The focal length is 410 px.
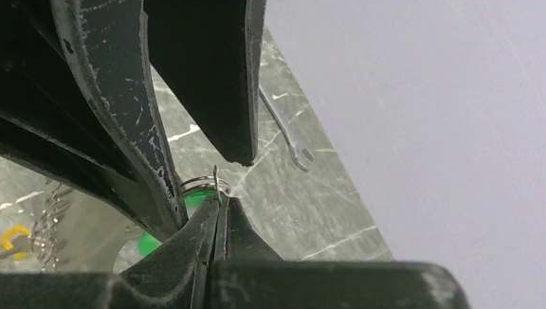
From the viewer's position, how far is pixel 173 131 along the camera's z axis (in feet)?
1.525

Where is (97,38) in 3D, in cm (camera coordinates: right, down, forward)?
(-3.2, -2.1, 7.2)

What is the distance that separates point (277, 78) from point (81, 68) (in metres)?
0.616

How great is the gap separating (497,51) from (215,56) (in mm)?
547

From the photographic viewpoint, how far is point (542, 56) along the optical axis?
55.2cm

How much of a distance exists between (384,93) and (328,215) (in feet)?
0.699

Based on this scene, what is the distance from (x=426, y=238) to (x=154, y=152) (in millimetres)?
675

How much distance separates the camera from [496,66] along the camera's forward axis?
22.87 inches

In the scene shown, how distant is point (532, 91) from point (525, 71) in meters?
0.028

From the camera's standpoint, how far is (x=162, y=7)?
14.1 cm

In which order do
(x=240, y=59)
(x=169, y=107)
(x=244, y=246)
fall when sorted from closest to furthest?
(x=244, y=246)
(x=240, y=59)
(x=169, y=107)

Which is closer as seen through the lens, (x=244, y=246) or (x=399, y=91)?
(x=244, y=246)

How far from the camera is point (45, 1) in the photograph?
0.079 meters

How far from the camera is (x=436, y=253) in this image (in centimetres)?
70.3

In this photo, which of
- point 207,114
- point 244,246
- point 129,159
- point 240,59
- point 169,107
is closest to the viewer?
point 244,246

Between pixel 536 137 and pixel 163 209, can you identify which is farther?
pixel 536 137

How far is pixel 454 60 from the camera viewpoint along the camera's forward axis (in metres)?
0.604

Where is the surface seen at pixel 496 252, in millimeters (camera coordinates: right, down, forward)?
(339, 150, 655)

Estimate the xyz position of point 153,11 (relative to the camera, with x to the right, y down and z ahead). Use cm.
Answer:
(-4.3, -5.1, 14.4)

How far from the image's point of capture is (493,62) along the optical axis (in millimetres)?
581

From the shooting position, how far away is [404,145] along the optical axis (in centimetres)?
67.6

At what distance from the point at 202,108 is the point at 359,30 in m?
0.546

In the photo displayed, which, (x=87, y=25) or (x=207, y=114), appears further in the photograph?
(x=207, y=114)
